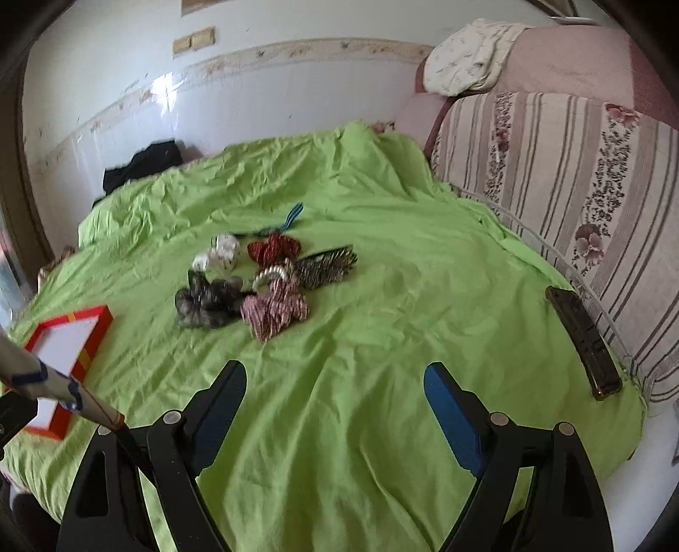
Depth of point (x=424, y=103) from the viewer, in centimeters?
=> 62.2 centimeters
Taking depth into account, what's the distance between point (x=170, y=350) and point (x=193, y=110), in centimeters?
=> 87.8 centimeters
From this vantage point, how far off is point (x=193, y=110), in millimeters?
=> 665 millimeters
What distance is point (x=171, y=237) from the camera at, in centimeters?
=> 57.3 centimeters
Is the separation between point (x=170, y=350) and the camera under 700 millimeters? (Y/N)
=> Y
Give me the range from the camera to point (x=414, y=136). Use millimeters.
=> 655 millimeters
